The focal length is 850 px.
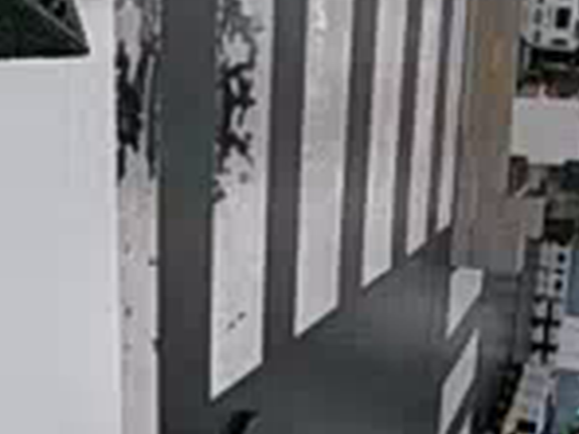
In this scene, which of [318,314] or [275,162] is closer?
[275,162]

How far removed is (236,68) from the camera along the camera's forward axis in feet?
8.664

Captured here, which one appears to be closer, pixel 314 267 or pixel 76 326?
pixel 76 326

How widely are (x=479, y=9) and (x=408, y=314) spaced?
261.9cm

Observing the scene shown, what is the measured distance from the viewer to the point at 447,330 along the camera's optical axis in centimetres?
690.1

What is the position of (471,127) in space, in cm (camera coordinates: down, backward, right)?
(-70.3, -658.9, 142.9)

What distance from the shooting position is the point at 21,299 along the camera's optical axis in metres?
0.571

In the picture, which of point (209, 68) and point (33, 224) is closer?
point (33, 224)

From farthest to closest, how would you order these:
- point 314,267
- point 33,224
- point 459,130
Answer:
point 459,130 → point 314,267 → point 33,224

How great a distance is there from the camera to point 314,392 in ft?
11.982

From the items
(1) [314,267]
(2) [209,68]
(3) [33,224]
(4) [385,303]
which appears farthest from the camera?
(4) [385,303]

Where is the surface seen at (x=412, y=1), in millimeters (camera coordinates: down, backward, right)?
(-1159, -4622, 674)

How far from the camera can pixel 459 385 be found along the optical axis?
789.6cm

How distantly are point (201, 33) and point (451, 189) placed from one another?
165.54 inches

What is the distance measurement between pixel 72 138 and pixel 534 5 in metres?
8.713

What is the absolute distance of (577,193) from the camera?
1195.4cm

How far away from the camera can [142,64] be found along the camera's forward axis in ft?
7.017

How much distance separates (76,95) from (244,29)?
2103 mm

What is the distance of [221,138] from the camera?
258.8cm

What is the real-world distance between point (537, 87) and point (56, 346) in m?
8.948

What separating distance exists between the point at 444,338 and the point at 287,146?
3.976m

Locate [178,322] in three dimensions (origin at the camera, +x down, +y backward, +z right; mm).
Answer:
(300, -2423, -307)

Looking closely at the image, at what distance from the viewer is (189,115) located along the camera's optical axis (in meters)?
2.386
